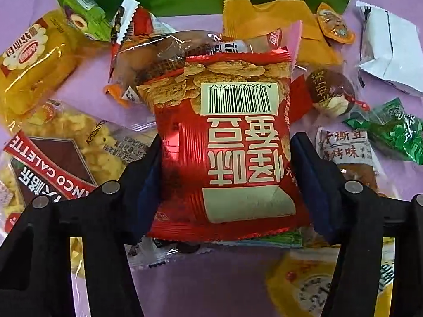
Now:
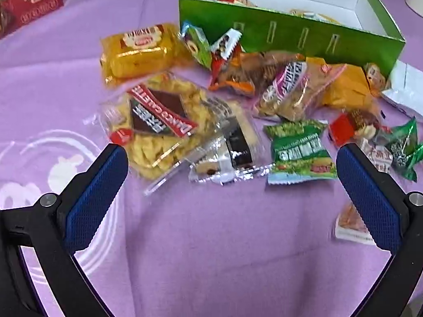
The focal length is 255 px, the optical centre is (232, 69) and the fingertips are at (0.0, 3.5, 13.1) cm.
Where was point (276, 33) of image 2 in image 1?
out of view
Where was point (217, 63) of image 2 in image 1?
[114, 47]
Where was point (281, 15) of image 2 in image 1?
out of view
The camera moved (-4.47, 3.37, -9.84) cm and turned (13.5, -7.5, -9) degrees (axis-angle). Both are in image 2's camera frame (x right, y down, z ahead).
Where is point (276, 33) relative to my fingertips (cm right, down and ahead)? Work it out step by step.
Same point in image 1: out of view, so can't triangulate
Estimated depth ≈ 27.6 cm
Right of the camera ≈ 4.9 cm
Down from the camera ≈ -4.0 cm
Offset = (right, down, depth) - fingertips = (4.9, -4.0, 27.6) - (0.0, 3.5, 13.1) = (4.9, -7.5, 14.5) cm
Would closing now pinch that exact spot? no
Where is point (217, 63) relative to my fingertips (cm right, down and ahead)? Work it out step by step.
Same point in image 1: (114, 47)
Lens distortion: too large to triangulate
Estimated depth ≈ 25.8 cm
Right of the camera = (x - centre x) × depth / focal length = (217 - 232) × 25.8 / 255 = -1.5 cm
Down from the camera = (y - centre y) × depth / focal length = (63 - 69) × 25.8 / 255 = -0.6 cm
Offset = (right, down, depth) - fingertips = (-1.5, -0.6, 25.8) - (0.0, 3.5, 13.1) = (-1.5, -4.1, 12.7) cm
Would closing now pinch that exact spot? no
